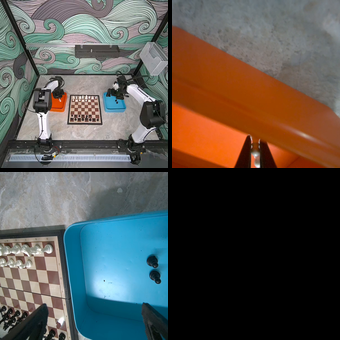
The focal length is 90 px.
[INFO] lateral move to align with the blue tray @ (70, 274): Left: 3.5 cm
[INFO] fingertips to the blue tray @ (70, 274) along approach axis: 6.1 cm
